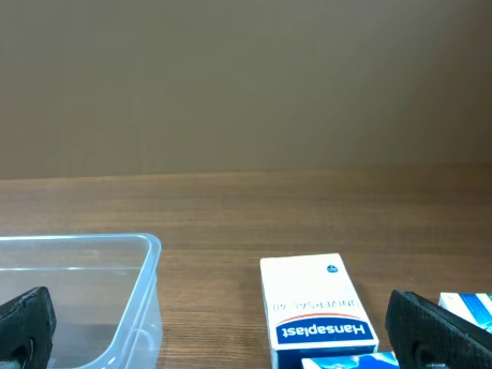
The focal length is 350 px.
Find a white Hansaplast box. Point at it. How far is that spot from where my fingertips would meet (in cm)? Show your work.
Where the fingertips would meet: pixel (228, 305), depth ≈ 9.5 cm
White Hansaplast box: pixel (316, 319), depth ≈ 27.9 cm
Forward = object depth − fingertip depth = 27.9 − 9.5 = 18.4 cm
Right of the fingertips ≈ 7.1 cm
Down from the fingertips ≈ 7.9 cm
Distance = √(forward² + right² + down²) = √(18.4² + 7.1² + 7.9²) = 21.2 cm
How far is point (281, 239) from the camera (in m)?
0.443
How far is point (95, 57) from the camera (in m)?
0.560
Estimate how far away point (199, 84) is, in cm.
57.1
